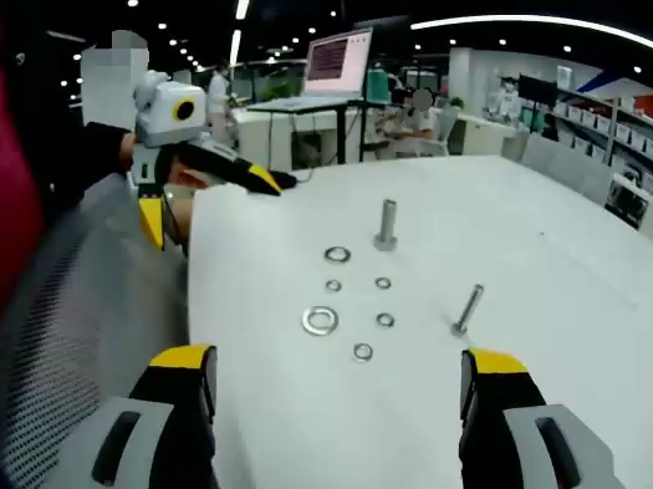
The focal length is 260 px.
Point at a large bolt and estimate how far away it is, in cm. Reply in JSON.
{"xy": [383, 240], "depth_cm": 35.4}
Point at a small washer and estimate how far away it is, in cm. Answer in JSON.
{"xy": [336, 255], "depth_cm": 34.8}
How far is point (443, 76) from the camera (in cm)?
373.8
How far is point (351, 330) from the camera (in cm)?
24.9
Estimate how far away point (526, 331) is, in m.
0.232
